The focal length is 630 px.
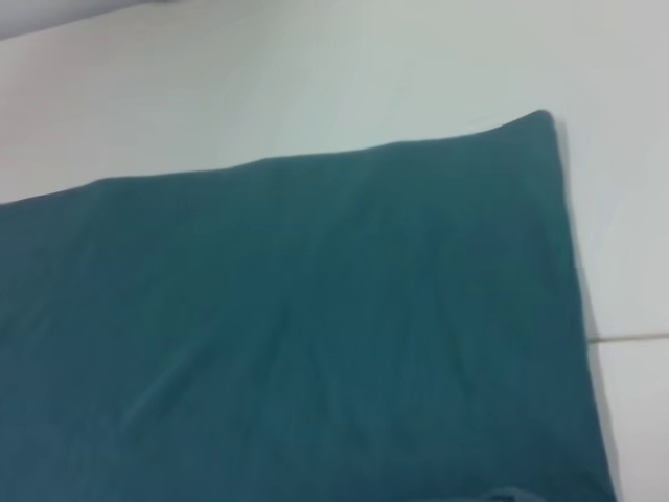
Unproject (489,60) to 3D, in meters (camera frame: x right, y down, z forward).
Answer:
(0.118, -0.154, 0.509)

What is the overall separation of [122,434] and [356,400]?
0.128 metres

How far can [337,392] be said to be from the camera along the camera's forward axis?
0.319 m

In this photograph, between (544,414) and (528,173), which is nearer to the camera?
(544,414)

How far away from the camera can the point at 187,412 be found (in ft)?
1.103

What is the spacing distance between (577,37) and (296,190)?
0.827 feet

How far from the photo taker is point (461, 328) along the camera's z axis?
32.7 cm

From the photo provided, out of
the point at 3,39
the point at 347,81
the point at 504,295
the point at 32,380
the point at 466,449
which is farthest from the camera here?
the point at 3,39

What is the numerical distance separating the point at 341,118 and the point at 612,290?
0.867ft

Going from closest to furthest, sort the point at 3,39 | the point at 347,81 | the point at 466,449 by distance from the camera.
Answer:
1. the point at 466,449
2. the point at 347,81
3. the point at 3,39

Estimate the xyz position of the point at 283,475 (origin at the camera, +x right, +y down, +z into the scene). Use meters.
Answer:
(-0.027, 0.103, 0.294)

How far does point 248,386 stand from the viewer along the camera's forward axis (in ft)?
1.107

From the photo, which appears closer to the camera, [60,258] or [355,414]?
[355,414]

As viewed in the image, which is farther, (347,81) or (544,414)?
(347,81)

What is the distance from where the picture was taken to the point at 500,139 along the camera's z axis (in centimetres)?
43.2

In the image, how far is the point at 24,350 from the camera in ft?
1.337

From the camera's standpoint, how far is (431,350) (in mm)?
322

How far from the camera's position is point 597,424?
0.272 meters

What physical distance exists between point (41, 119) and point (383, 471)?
1.826 ft

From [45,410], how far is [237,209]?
7.05 inches

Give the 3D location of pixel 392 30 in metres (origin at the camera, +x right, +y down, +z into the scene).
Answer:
(0.048, -0.207, 0.593)

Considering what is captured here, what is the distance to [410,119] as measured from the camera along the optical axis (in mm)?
479

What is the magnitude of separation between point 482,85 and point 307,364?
0.270 metres
